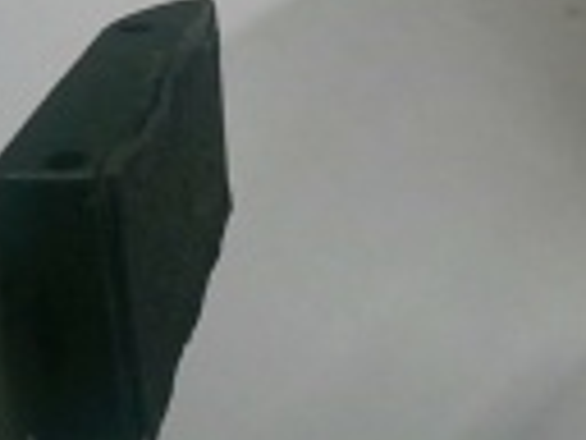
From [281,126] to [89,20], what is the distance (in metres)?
0.048

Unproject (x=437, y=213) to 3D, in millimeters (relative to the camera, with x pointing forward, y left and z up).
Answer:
(178, -26, 1)

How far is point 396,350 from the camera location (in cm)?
16.2

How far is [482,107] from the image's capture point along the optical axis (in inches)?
7.56

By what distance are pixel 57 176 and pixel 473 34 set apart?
0.465ft

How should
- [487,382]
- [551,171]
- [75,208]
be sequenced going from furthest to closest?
[551,171]
[487,382]
[75,208]

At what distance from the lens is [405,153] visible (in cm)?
18.6

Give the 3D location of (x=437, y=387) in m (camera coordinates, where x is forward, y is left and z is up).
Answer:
(0.159, -0.023, -0.026)

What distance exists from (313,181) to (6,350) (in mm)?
113

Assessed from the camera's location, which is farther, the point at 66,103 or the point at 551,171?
the point at 551,171

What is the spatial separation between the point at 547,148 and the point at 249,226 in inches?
2.30

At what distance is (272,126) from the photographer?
0.622 ft

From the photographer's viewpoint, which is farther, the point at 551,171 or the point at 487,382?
the point at 551,171

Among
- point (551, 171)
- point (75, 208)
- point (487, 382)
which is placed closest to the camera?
point (75, 208)

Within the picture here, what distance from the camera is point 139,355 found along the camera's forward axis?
3.33 inches

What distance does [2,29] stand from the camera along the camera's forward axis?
0.203 m

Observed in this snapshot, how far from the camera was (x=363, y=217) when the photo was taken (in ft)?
0.583

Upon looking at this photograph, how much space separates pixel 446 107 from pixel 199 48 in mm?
99

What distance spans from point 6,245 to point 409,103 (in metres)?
0.123

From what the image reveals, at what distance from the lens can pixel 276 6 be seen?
208 mm

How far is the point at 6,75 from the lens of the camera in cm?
19.6

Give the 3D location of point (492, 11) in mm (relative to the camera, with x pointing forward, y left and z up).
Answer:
(208, -43, 45)
